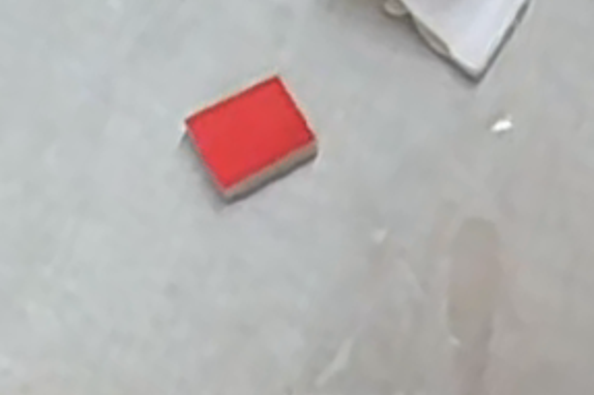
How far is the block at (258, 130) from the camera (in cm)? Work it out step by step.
Edge pixels: (200, 164), (302, 112)
Actual size: about 2.3 cm
Size in pixels = sqrt((302 - 200)^2 + (164 - 112)^2) = 114 px
Focal length: about 1380 px
Depth = focal length * actual size / size in pixels = 1380 * 2.3 / 114 = 27.8 cm
